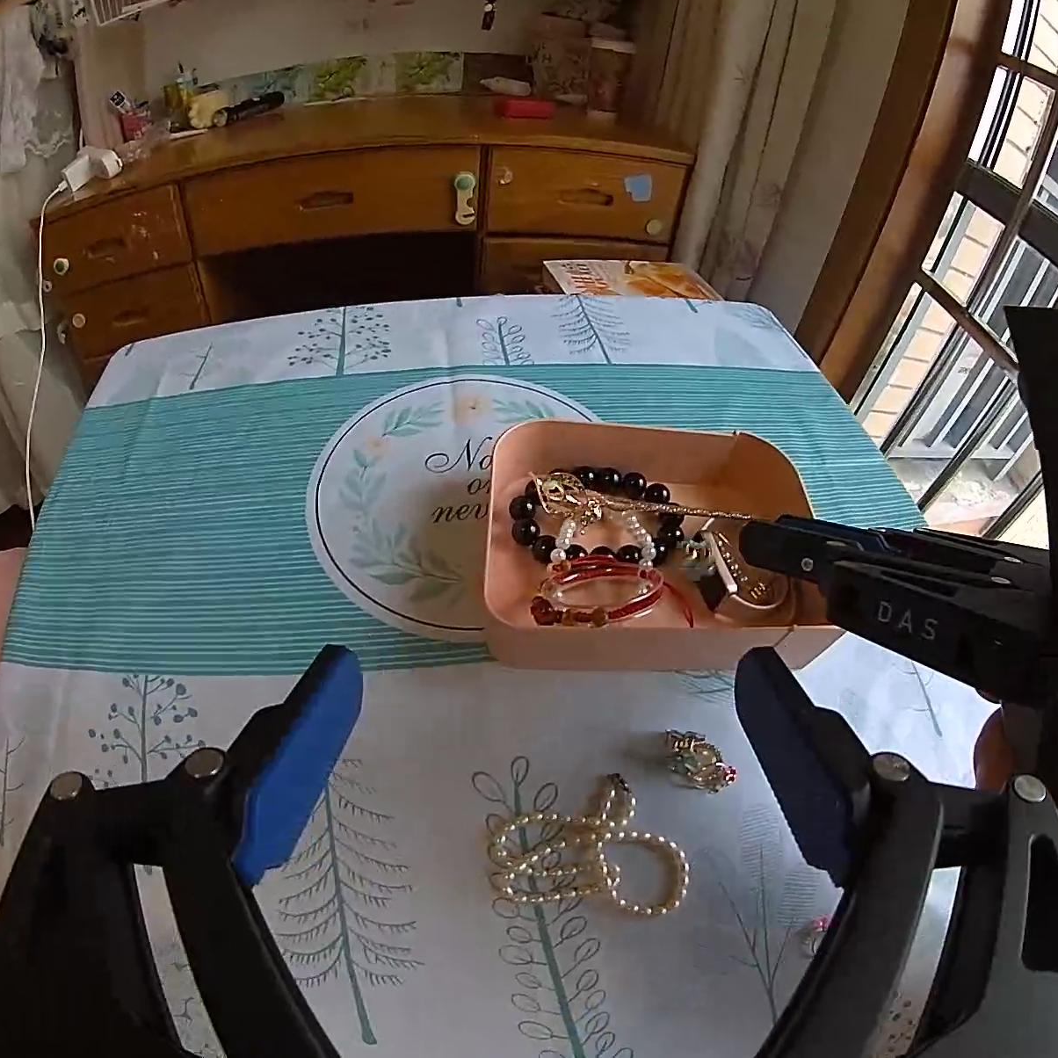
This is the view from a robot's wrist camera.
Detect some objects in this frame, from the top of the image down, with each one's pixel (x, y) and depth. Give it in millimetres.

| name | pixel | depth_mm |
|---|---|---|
| wooden desk | [139, 254] | 653 |
| pink plastic tray | [739, 472] | 324 |
| black bead bracelet | [526, 532] | 290 |
| red bracelet | [547, 608] | 236 |
| pearl necklace | [575, 864] | 198 |

